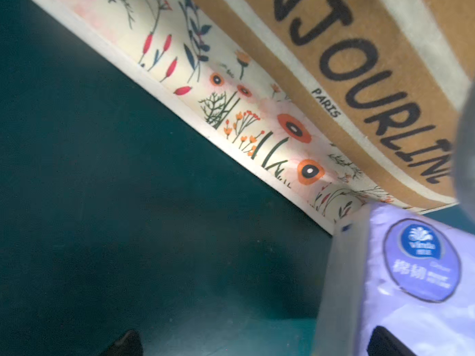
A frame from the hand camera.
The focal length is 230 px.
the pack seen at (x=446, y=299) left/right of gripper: Right
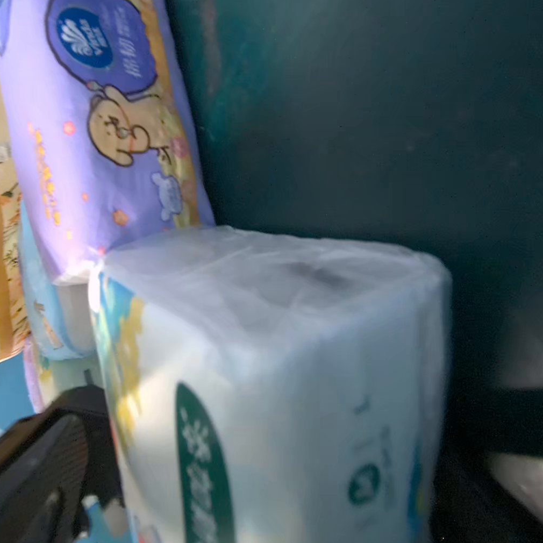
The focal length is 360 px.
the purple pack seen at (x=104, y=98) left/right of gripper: Left
